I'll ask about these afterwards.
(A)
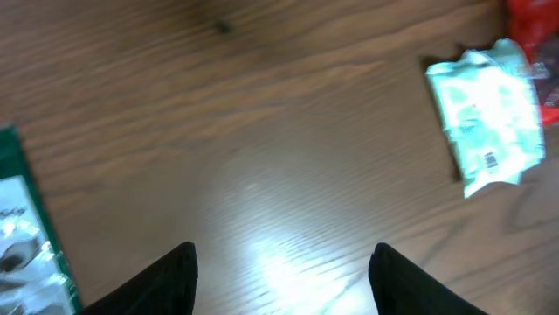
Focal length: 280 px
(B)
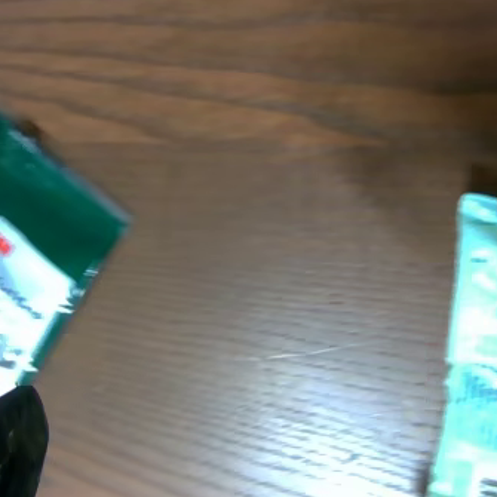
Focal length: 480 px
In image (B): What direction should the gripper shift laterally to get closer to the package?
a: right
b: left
b
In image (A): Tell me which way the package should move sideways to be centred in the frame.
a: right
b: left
a
